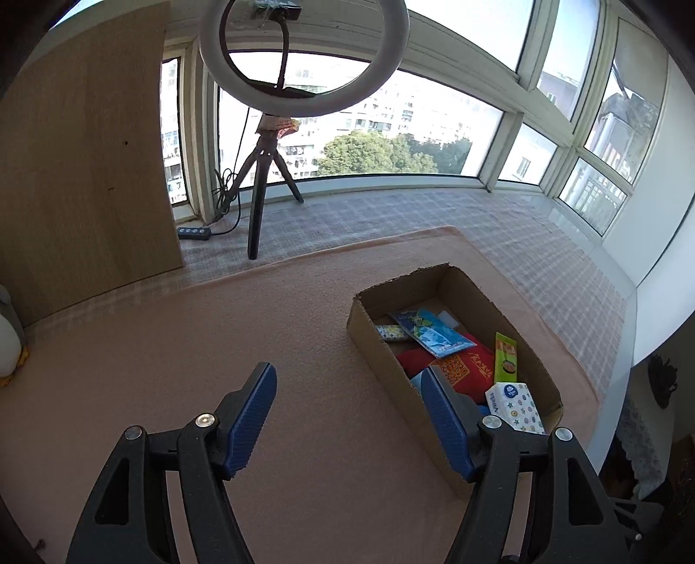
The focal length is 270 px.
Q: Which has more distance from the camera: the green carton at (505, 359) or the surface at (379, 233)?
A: surface at (379, 233)
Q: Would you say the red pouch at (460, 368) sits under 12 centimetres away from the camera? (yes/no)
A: No
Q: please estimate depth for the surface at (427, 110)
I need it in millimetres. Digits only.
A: 555
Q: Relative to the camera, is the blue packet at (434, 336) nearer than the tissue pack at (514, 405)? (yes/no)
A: No
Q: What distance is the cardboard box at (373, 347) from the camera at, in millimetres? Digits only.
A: 279
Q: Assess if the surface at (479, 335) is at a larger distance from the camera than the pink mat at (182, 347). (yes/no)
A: Yes
